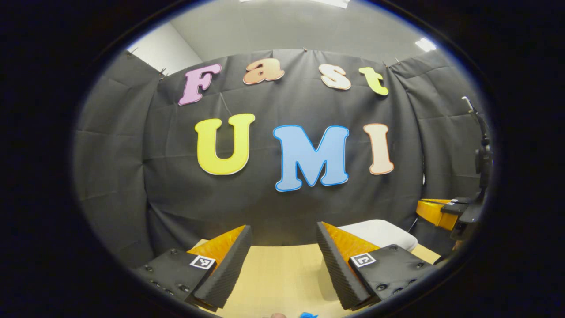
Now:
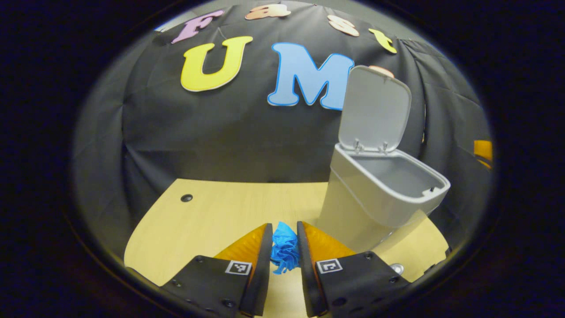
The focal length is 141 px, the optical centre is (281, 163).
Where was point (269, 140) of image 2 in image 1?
[280, 215]
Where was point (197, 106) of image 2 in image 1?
[216, 186]
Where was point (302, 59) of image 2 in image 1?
[301, 143]
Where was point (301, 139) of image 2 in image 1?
[307, 212]
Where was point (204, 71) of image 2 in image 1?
[218, 155]
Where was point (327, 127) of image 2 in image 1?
[330, 199]
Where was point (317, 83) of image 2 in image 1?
[316, 165]
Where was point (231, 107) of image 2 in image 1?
[246, 190]
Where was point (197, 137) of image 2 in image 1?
[219, 211]
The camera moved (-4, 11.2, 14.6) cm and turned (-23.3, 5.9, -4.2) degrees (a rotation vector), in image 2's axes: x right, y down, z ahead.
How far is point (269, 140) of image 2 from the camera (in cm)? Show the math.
In image 1: (280, 215)
Lens distortion: too large to triangulate
Depth ≈ 55.8 cm
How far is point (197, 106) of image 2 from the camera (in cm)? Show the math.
In image 1: (216, 186)
Lens distortion: too large to triangulate
Depth ≈ 45.6 cm
